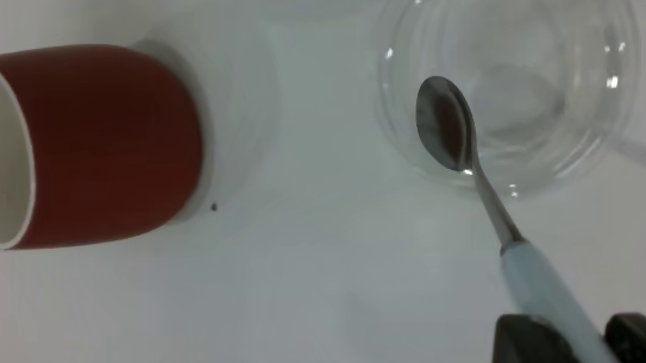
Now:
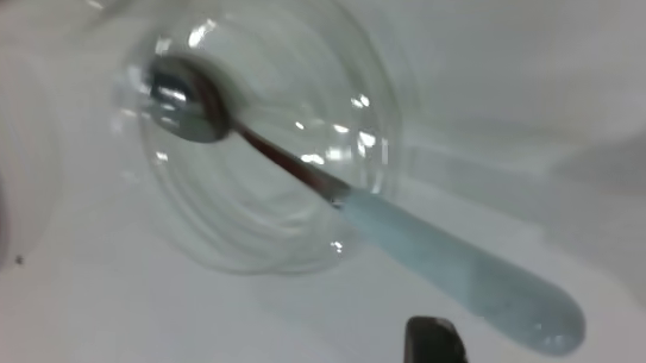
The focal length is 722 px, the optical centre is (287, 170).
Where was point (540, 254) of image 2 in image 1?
out of view
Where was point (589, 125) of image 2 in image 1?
out of view
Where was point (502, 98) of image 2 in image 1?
out of view
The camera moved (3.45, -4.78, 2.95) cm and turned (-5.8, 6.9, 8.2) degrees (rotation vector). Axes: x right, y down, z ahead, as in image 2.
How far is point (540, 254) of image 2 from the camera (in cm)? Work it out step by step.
Same point in image 1: out of view, so can't triangulate
Depth ≈ 18.8 cm
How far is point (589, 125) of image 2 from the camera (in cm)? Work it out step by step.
Same point in image 1: out of view, so can't triangulate
Depth ≈ 17.1 cm
